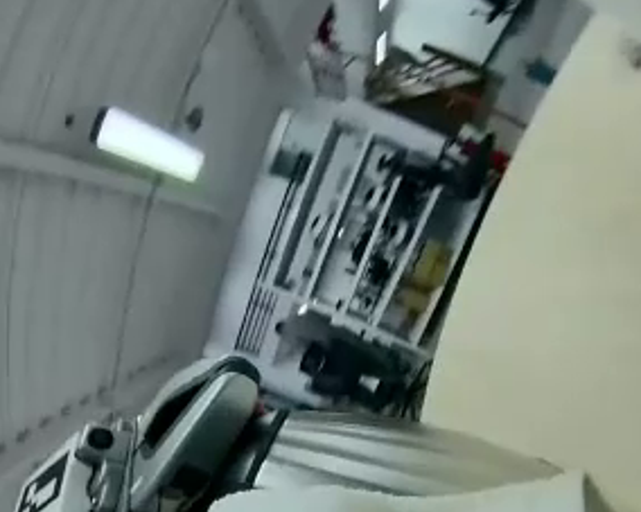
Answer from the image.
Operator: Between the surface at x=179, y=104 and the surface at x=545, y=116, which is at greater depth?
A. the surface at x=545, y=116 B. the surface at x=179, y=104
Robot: B. the surface at x=179, y=104
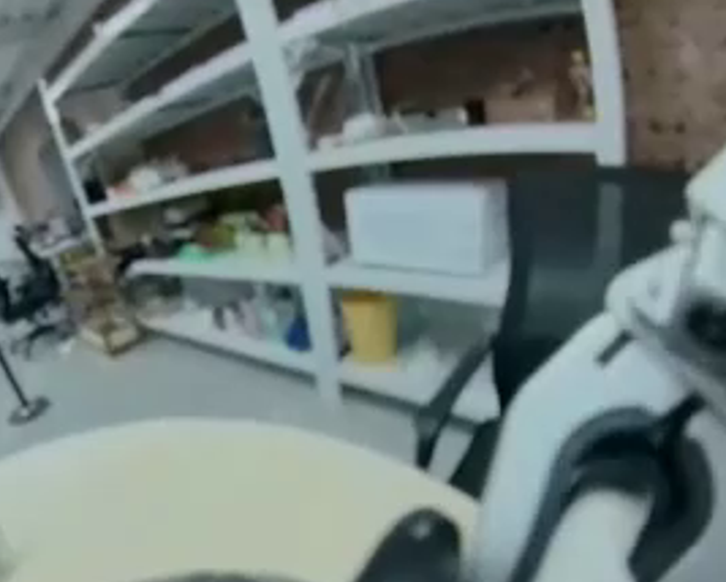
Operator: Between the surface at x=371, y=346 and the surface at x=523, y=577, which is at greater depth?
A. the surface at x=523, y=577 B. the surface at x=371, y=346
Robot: B. the surface at x=371, y=346
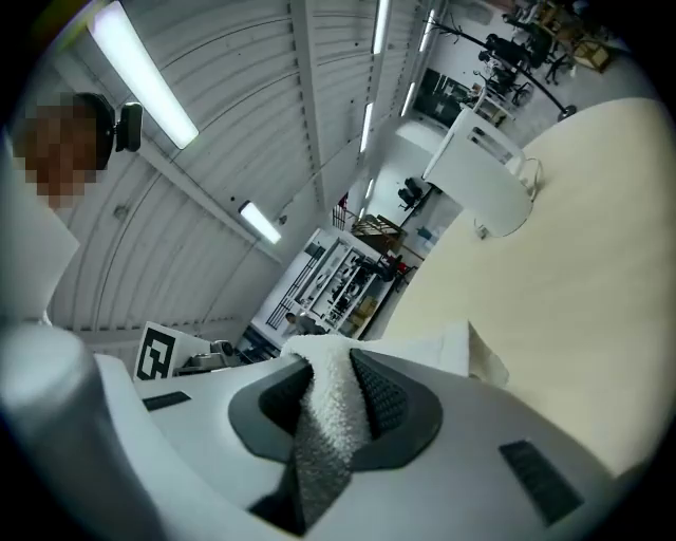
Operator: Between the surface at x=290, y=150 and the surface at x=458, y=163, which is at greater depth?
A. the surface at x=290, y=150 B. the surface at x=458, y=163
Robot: A. the surface at x=290, y=150
